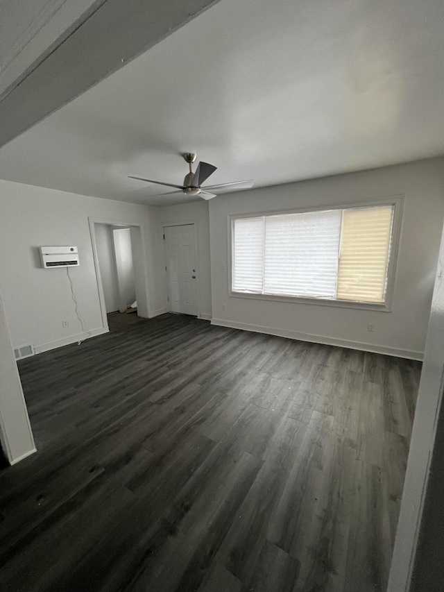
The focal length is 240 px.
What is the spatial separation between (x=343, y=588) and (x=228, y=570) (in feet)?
1.67

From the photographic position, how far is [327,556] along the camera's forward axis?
3.77 ft

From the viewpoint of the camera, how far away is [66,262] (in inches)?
144

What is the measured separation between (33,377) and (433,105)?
179 inches

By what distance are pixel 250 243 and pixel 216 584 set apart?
12.3 feet

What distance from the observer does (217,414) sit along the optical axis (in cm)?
211

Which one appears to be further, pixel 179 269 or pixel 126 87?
pixel 179 269

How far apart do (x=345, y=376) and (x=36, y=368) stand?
385 centimetres

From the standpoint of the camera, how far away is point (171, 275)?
5.43 meters

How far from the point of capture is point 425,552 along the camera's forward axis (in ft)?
0.84

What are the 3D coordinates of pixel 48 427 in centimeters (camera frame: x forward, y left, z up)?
(202, 149, -113)

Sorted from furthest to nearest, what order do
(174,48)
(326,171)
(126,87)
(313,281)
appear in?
(313,281)
(326,171)
(126,87)
(174,48)

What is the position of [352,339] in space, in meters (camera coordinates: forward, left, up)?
(3.38, -1.88, -0.63)

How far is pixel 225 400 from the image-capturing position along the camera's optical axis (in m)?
2.30

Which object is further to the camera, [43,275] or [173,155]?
[43,275]

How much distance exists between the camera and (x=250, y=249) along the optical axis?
4.07 m

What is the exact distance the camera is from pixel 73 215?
12.4 ft

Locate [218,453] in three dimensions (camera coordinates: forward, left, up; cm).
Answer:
(172, 3, -115)

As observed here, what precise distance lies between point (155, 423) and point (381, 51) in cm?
284

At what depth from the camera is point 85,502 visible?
1.41 meters

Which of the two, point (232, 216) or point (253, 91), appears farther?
point (232, 216)

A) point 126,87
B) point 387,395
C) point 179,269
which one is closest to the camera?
point 126,87

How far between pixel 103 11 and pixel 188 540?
6.84 ft
